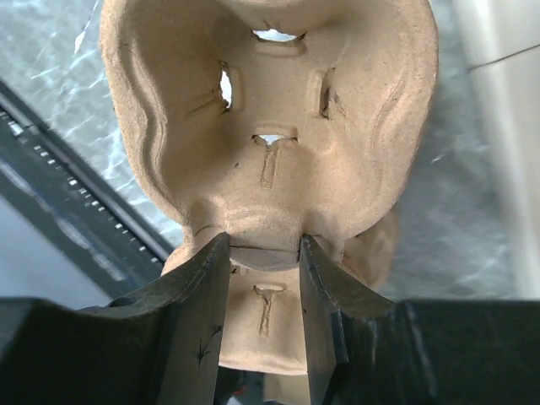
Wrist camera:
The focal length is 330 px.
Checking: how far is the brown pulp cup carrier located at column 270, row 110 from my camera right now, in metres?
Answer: approx. 0.151 metres
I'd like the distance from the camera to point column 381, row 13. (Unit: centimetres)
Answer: approx. 9.5 centimetres
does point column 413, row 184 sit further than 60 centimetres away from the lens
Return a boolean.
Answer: false
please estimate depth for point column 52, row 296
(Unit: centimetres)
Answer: approx. 51.0 centimetres
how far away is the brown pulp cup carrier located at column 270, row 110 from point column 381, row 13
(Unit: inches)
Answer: approx. 2.6 inches
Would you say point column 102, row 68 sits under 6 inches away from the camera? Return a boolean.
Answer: false
